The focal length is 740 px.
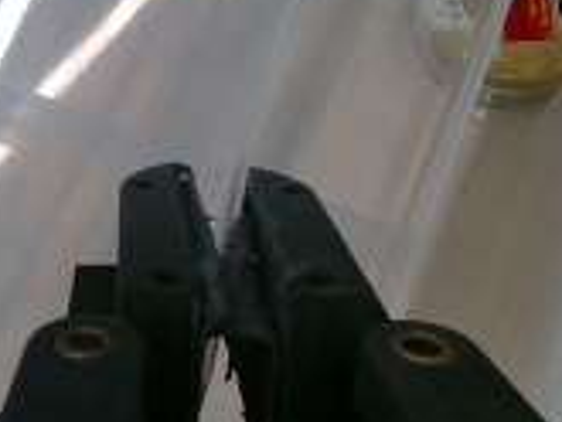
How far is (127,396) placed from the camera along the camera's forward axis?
2.53 inches

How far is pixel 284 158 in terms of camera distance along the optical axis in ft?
0.989

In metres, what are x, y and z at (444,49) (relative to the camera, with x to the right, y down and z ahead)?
(0.064, -0.065, 0.311)

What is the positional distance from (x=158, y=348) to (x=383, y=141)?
0.236m

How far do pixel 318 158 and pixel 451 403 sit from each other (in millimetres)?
237

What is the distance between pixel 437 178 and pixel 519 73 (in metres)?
0.052

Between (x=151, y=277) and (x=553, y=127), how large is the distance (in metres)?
0.265

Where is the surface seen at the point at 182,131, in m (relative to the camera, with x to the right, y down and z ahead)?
(-0.040, -0.032, 0.295)

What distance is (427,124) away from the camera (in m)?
0.309

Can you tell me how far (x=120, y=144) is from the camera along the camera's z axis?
0.287 meters

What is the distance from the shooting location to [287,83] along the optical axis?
31.1 centimetres

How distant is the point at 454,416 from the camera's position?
0.220 ft

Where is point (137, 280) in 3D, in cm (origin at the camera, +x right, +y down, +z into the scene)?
(-1.6, 0.8, 8.1)

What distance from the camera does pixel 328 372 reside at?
8.3 cm

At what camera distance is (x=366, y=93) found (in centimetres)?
31.2

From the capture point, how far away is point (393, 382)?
7.1cm
